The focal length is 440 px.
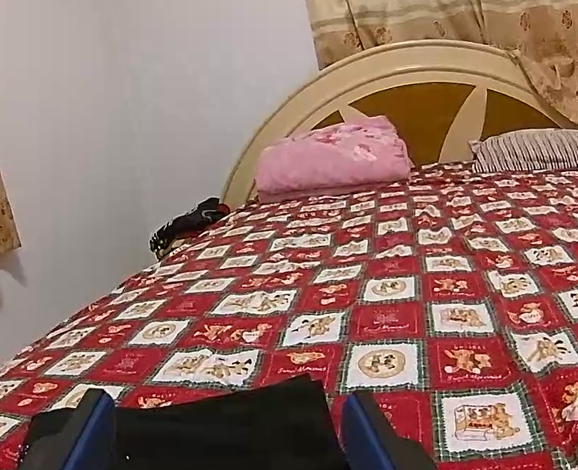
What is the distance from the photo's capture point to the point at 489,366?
0.39m

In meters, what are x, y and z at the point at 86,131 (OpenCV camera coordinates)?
(-0.960, -0.523, 1.918)

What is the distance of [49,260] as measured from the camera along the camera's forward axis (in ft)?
5.28

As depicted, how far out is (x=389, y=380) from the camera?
0.41m

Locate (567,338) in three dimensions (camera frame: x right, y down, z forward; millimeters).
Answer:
(308, 101, 396)

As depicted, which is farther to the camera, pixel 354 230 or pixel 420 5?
pixel 420 5

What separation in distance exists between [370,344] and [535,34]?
1832mm

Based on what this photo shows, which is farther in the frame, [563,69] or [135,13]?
[135,13]

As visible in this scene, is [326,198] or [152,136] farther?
[152,136]

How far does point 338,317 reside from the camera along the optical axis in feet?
1.87

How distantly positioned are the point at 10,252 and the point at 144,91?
1.14m

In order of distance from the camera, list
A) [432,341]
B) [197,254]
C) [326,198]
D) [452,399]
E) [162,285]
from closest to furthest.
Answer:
[452,399] < [432,341] < [162,285] < [197,254] < [326,198]

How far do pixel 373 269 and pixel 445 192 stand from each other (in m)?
0.63

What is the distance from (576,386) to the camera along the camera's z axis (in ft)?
1.02

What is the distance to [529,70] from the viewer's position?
160.5cm

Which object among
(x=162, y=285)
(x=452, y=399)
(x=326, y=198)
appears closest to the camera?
(x=452, y=399)

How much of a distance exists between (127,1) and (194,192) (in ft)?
3.83

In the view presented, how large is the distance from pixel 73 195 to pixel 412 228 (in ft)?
4.95

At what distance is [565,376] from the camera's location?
0.33 meters

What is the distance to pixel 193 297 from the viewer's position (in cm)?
76.1

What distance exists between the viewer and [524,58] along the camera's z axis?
5.281 ft

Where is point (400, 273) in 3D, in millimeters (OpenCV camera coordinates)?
(177, 58, 676)

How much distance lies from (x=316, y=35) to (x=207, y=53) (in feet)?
1.83
